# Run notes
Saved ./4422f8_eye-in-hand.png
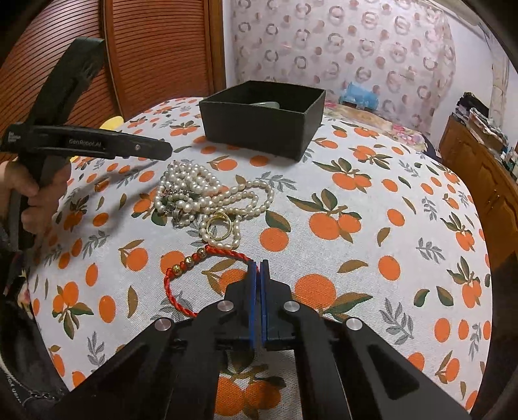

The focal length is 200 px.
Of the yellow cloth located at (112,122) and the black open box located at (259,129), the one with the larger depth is the yellow cloth.
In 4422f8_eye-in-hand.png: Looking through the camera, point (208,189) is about 169 millimeters away.
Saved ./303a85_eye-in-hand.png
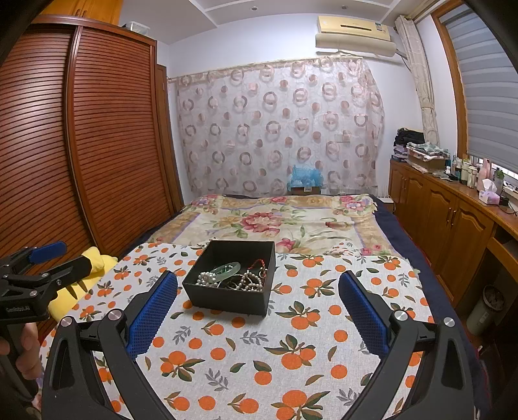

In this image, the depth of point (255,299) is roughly 265 millimeters.
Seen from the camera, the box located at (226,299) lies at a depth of 276 millimeters.
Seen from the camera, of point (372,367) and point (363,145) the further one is point (363,145).
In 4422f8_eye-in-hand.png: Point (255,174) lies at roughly 196 millimeters from the camera.
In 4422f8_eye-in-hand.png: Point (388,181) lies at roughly 190 millimeters from the camera.
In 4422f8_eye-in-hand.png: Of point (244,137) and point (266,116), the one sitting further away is point (244,137).
